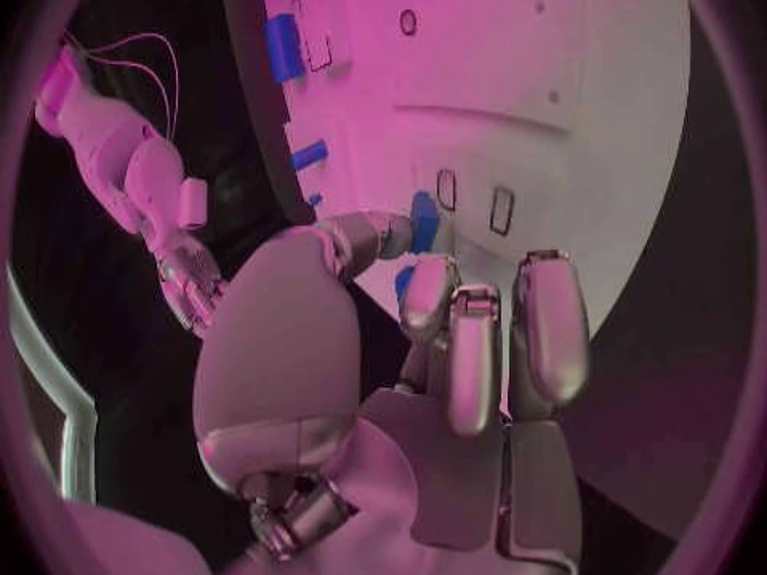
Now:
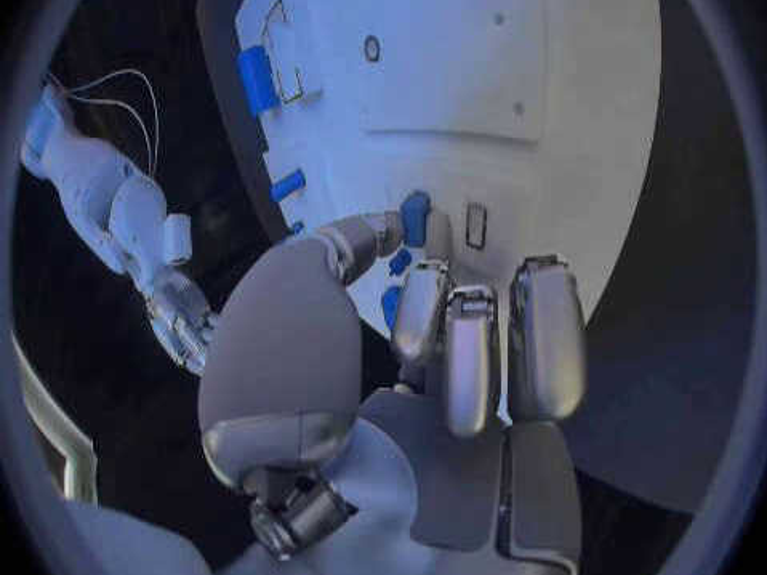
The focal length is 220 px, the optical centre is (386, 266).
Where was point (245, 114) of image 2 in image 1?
[268, 82]
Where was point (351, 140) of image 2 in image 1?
[379, 113]
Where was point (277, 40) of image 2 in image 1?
[308, 9]
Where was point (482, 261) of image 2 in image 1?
[505, 247]
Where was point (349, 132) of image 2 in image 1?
[378, 105]
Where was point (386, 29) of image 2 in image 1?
[425, 5]
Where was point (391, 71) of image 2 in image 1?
[427, 46]
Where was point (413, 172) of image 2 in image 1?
[442, 150]
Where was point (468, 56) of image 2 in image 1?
[506, 40]
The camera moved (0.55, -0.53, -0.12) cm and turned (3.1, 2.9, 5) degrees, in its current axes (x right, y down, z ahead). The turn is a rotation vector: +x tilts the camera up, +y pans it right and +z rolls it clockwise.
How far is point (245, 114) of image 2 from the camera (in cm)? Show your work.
In image 1: (268, 82)
Lens distortion: too large to triangulate
Depth ≈ 27.0 cm
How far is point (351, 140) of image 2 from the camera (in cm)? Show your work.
In image 1: (379, 113)
Lens distortion: too large to triangulate
Depth ≈ 14.7 cm
